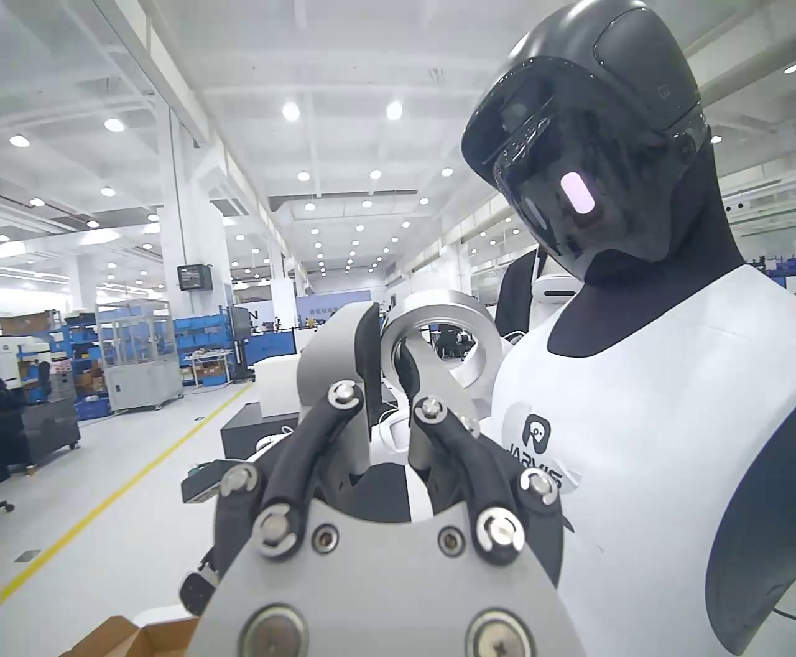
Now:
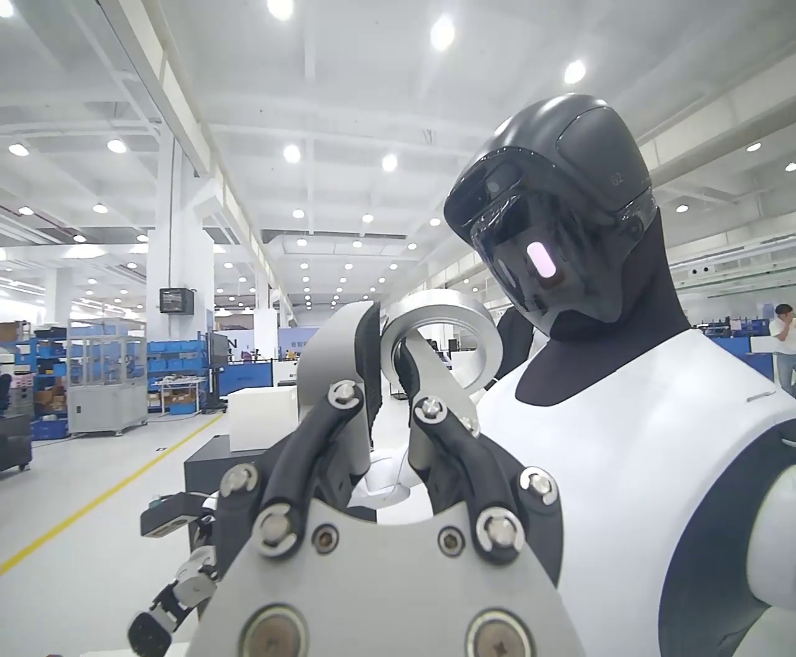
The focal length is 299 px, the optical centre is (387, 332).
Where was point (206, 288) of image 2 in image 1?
[221, 262]
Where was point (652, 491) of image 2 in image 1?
[704, 444]
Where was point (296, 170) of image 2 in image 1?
[297, 128]
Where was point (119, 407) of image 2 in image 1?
[155, 383]
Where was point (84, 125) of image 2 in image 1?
[79, 107]
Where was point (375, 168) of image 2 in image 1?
[380, 118]
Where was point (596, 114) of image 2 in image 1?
[636, 15]
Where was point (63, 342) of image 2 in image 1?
[94, 327]
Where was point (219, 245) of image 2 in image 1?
[228, 217]
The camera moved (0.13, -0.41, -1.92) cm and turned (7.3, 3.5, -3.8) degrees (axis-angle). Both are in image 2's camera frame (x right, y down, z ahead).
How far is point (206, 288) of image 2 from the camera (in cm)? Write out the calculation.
Same point in image 1: (221, 262)
Lens distortion: small
Without the rotation = (221, 262) rotated by (-7.3, -3.5, 3.8) degrees = (205, 288)
Parallax in x = 205 - 206 = -1 px, too small to triangulate
Estimated depth ~ 600.4 cm
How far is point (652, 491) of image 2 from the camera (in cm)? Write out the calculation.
Same point in image 1: (704, 444)
Lens distortion: too large to triangulate
Estimated depth ~ 19.0 cm
